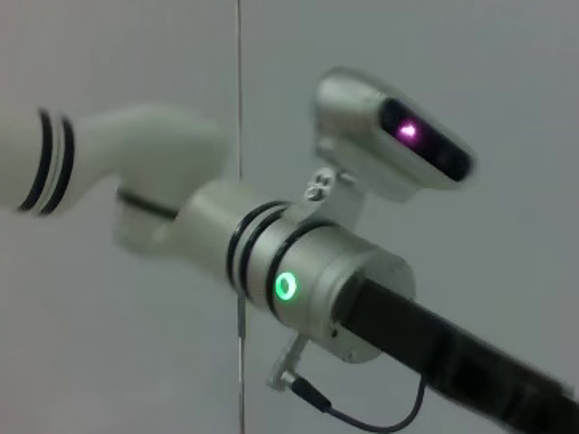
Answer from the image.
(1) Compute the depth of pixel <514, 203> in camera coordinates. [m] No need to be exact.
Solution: 0.74
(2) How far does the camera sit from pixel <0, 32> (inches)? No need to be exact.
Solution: 26
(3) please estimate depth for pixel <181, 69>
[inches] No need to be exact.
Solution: 27
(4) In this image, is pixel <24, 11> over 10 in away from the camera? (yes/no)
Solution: yes
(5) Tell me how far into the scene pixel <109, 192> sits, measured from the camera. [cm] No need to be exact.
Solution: 67
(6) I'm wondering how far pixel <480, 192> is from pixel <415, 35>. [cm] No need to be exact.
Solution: 13
